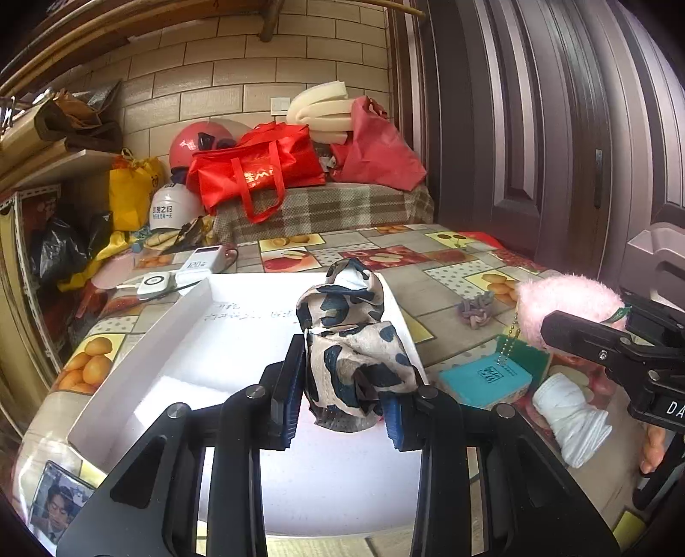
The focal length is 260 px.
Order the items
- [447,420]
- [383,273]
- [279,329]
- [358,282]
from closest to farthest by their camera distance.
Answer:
[447,420] → [358,282] → [279,329] → [383,273]

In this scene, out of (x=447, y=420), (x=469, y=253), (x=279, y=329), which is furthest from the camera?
(x=469, y=253)

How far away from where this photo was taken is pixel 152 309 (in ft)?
1.08

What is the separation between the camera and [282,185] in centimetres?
68.5

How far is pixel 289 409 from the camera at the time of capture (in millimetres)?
73

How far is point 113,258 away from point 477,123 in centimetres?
142.9

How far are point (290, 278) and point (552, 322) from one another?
312 mm

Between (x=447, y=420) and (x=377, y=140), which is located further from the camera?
(x=377, y=140)

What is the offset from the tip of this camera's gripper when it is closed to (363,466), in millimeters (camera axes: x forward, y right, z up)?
(13, 16, -88)

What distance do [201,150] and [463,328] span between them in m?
0.85

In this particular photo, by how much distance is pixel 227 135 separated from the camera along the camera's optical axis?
0.76 metres

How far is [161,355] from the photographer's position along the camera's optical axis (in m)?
0.22

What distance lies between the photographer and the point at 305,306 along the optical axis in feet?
0.38

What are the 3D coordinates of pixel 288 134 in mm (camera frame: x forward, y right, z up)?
(709, -155, 448)

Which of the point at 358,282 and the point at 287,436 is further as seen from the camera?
the point at 358,282

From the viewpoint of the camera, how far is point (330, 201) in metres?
0.80

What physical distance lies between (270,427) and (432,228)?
0.77 m

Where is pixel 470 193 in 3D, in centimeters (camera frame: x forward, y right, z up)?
(92.0, 52.3, 34.6)

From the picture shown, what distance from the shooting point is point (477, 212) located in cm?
92.7

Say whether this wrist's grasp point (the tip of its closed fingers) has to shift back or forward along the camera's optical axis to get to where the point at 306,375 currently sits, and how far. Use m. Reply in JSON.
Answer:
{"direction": "back", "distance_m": 0.030}

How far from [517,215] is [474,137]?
365 millimetres

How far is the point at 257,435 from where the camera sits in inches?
2.57

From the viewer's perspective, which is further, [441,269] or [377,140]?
[377,140]

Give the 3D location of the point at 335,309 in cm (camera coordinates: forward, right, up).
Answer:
(11.0, -0.1, -1.2)

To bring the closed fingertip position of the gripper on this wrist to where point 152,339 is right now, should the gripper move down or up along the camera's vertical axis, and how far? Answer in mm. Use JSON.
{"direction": "down", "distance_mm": 25}

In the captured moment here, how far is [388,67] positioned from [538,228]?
3.348 feet

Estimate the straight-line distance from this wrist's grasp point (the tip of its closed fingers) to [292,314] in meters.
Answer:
0.21
